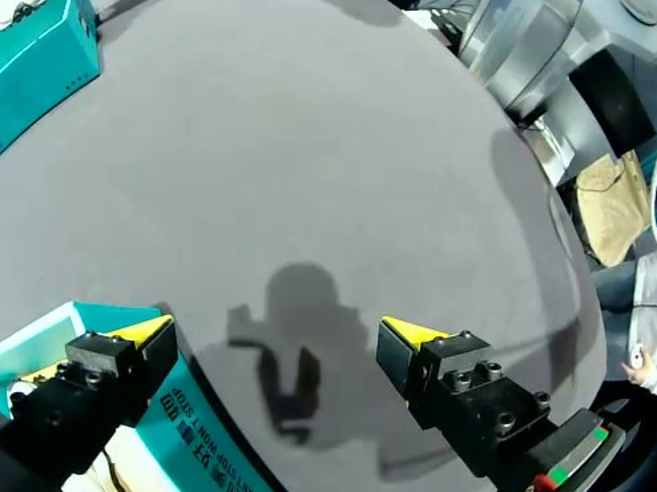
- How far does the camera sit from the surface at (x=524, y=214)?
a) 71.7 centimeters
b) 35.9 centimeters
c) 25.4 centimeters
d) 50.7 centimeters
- b
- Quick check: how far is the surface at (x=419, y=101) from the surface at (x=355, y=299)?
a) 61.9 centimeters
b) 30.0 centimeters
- b
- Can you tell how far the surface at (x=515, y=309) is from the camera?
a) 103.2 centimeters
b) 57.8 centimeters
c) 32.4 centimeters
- c
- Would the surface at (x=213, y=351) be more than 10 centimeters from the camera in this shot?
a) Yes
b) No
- a
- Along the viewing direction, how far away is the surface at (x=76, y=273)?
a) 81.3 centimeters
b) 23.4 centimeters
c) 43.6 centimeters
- b
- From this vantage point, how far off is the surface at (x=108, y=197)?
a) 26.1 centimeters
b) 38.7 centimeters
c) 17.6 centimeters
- a
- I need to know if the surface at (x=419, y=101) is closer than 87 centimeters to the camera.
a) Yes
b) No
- a
